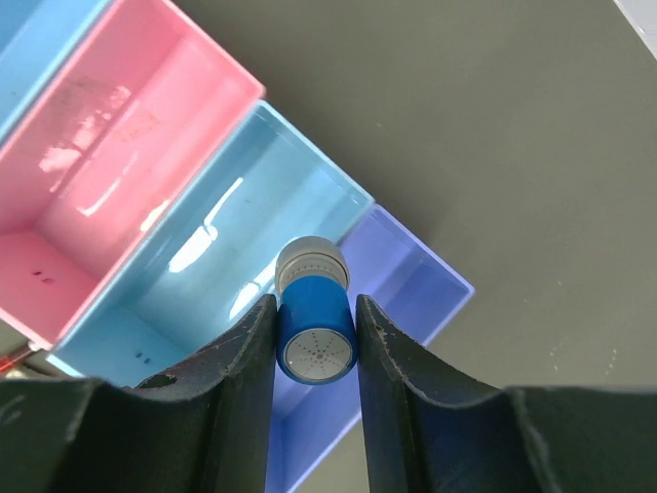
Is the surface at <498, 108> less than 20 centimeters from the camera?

No.

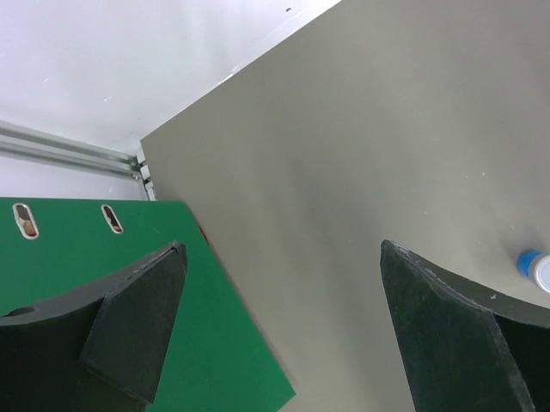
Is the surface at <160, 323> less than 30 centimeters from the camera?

Yes.

